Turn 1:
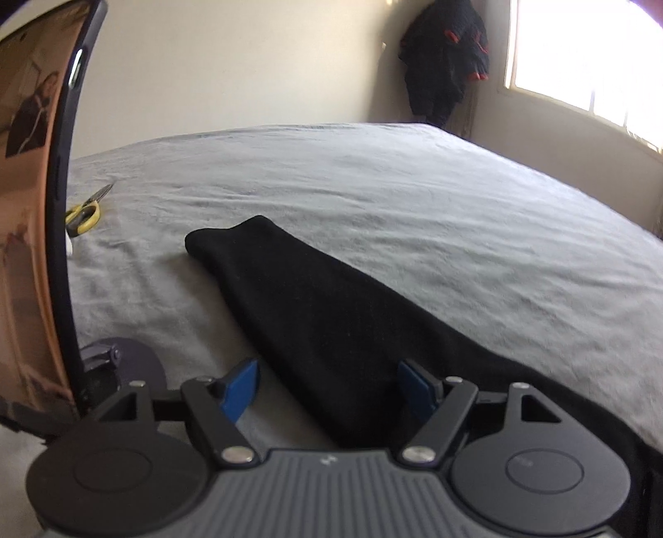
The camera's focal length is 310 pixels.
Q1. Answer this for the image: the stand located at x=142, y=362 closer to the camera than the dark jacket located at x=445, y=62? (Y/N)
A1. Y

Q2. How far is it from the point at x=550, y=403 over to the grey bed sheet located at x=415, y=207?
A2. about 0.332 meters

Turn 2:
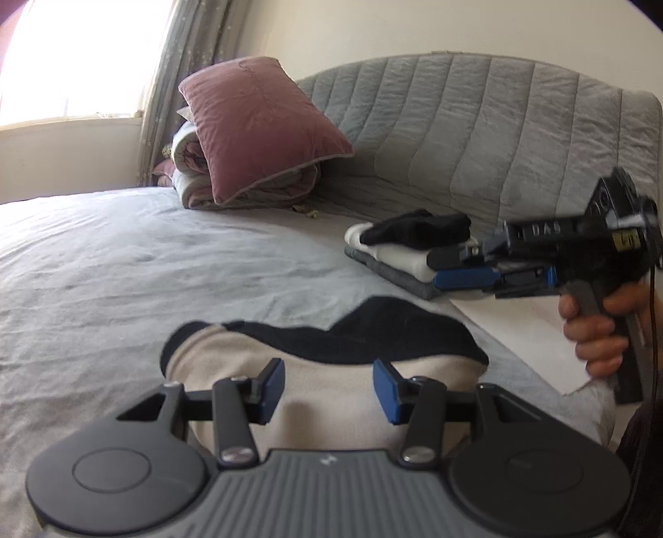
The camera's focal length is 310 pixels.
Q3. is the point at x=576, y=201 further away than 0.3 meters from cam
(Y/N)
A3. Y

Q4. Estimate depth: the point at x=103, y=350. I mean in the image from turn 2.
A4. about 0.219 meters

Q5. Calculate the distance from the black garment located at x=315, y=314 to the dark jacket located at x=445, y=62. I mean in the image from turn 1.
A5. about 2.168 meters

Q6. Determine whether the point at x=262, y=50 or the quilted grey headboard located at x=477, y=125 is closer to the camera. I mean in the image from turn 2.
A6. the quilted grey headboard located at x=477, y=125

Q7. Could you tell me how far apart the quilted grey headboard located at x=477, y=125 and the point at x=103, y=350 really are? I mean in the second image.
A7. about 0.915 meters

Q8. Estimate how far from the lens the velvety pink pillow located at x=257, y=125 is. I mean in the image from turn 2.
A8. about 0.733 meters

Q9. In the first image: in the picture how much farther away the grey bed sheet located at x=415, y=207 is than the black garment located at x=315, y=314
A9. about 0.191 meters

